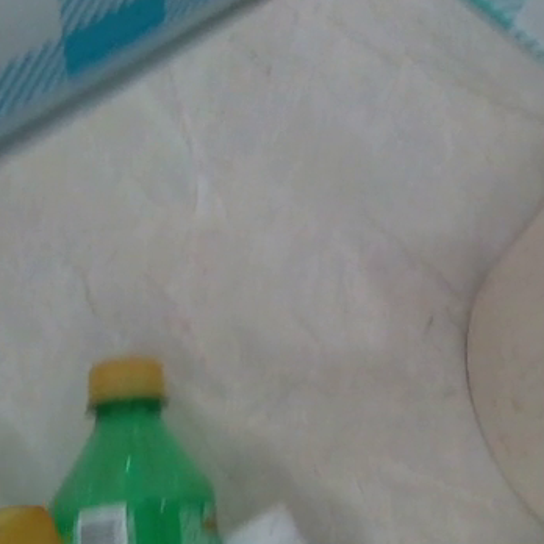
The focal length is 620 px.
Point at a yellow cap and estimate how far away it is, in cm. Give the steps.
Pixel: (133, 375)
Edges: (89, 383), (163, 376)
Apparent span = sqrt((163 - 89)^2 + (383 - 376)^2) = 74 px
Real span ≈ 2.9 cm
Distance = focal length * real span / apparent span = 620 * 2.9 / 74 = 24.3 cm
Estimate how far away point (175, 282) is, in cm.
31.5
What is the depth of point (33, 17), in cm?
34.3
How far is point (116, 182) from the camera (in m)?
0.328
